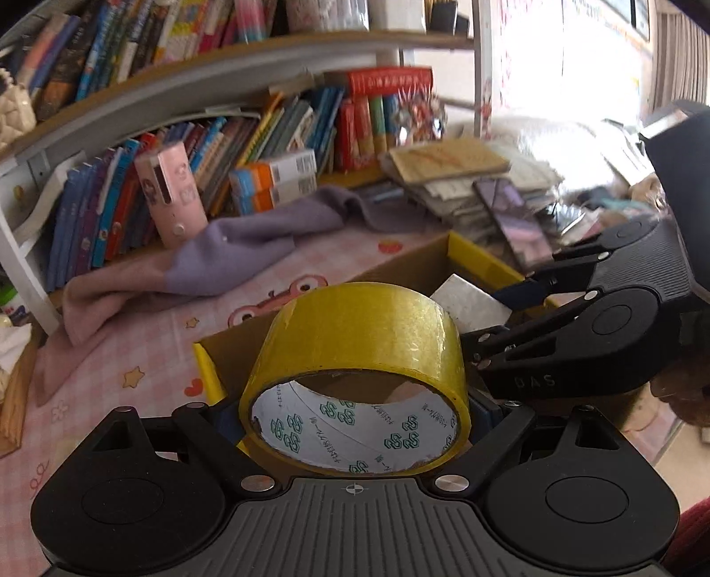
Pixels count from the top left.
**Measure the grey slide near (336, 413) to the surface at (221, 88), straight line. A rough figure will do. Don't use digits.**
Can't see any grey slide.

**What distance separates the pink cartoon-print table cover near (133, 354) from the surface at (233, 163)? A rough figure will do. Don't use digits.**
Fourteen inches.

